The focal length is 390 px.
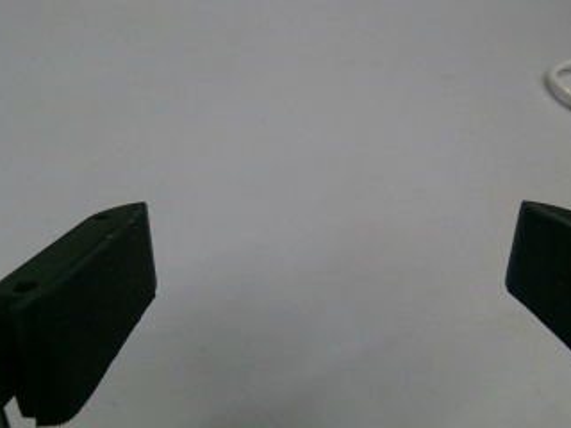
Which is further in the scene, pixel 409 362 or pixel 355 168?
pixel 355 168

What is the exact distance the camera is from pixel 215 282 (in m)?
0.172

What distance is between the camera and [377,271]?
0.184 m

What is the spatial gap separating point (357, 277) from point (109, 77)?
0.655ft

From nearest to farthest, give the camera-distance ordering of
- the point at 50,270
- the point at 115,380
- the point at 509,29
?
the point at 50,270
the point at 115,380
the point at 509,29

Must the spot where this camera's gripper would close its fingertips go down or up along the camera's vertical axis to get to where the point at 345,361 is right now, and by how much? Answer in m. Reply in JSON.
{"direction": "down", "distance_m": 0.058}

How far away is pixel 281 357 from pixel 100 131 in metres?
0.159

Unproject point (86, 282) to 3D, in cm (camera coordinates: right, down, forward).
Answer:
(-3.5, 1.2, 7.0)

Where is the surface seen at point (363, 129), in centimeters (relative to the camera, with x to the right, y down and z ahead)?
(5.0, -5.5, 24.8)

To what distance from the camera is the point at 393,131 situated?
250 mm

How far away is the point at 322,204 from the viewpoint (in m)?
0.206

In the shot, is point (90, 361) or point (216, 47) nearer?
point (90, 361)

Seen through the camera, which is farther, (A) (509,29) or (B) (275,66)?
(A) (509,29)

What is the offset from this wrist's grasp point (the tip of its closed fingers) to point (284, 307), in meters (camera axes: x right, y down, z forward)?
(-0.016, 0.039, 0.057)

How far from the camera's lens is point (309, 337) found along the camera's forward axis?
0.527ft

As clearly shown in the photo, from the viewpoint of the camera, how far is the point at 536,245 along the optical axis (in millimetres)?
88

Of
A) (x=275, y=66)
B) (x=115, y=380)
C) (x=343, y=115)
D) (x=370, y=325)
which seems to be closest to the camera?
(x=115, y=380)

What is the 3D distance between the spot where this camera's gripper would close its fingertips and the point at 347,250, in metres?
0.081

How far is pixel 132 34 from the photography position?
285mm

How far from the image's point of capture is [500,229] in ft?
0.686

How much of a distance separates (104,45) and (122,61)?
2.3 cm

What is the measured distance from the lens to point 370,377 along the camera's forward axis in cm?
15.3

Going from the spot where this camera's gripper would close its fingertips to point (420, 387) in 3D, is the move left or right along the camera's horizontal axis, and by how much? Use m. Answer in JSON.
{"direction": "right", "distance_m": 0.039}

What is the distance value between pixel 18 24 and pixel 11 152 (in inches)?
5.17

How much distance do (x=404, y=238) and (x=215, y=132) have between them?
12.4 cm

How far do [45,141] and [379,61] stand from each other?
0.235 m

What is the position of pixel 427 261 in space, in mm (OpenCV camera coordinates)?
(71, 24, 190)
